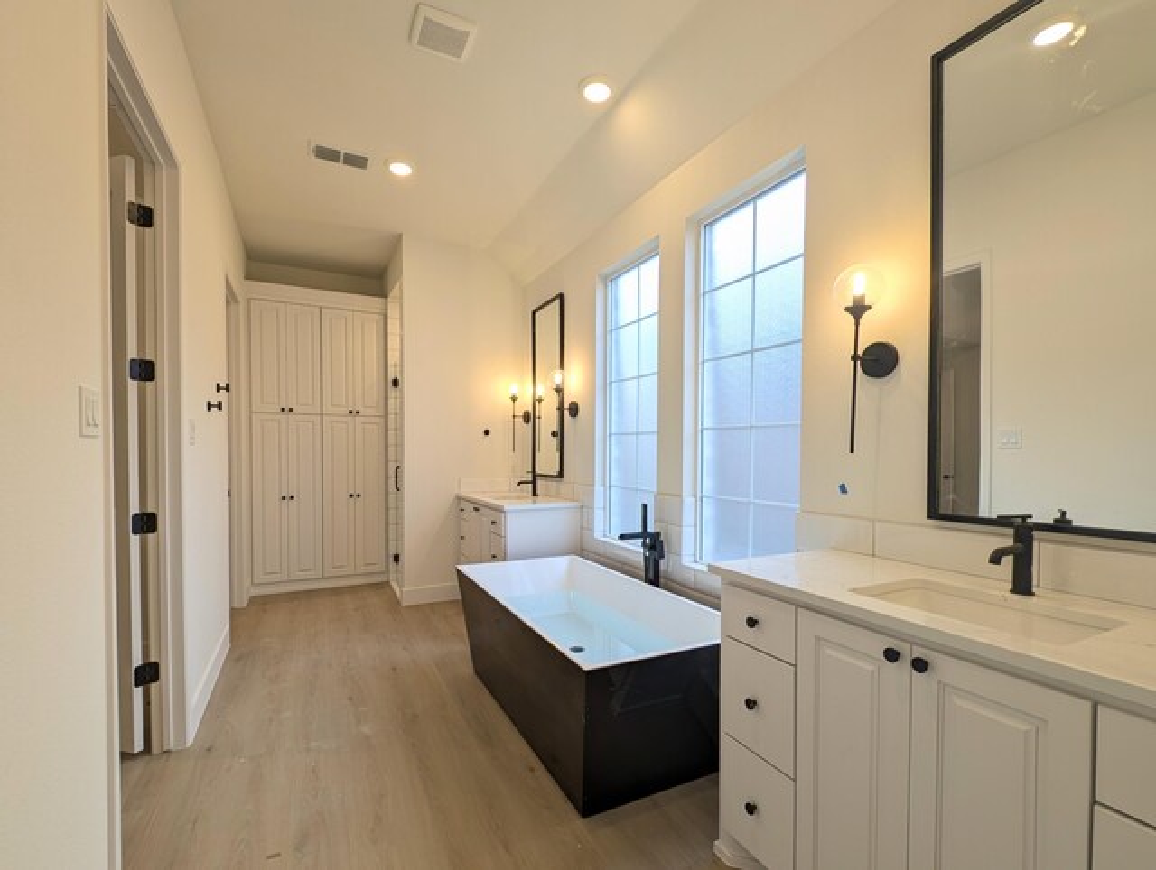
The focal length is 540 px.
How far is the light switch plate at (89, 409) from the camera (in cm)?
131.7
